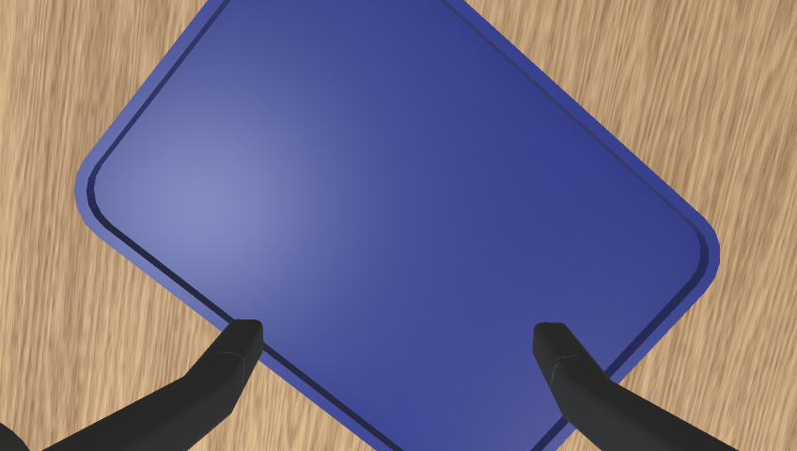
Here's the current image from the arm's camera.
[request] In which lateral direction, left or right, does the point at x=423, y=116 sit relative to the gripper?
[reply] Right
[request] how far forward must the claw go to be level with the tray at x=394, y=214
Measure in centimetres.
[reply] 19.7 cm
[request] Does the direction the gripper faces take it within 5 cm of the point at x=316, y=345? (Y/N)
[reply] N
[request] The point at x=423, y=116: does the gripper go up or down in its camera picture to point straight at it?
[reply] Up
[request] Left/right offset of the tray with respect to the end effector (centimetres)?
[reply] 0.3 cm left
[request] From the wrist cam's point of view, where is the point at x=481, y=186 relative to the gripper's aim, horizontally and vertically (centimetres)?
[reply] 4.3 cm right and 0.4 cm up
